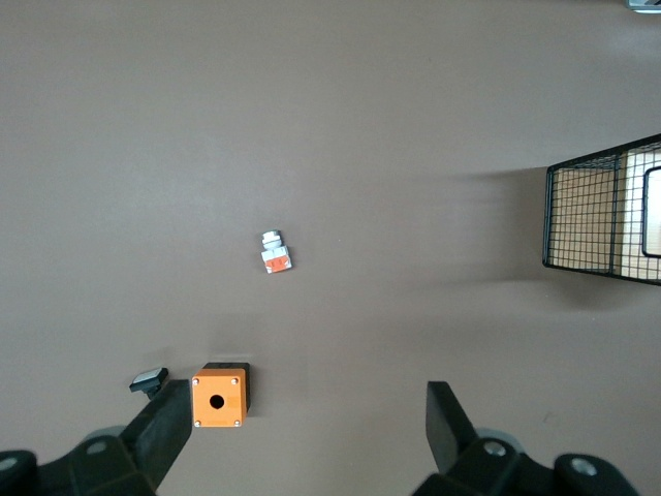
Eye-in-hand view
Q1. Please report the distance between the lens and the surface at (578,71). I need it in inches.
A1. 24 inches from the camera.

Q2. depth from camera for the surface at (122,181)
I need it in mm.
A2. It's about 630 millimetres away.

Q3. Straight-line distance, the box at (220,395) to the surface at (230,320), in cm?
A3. Approximately 11 centimetres.

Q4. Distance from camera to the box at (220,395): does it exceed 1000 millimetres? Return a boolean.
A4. false

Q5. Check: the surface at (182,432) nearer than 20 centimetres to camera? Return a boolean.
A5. true

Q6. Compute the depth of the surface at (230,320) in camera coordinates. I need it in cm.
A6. 64 centimetres, roughly.

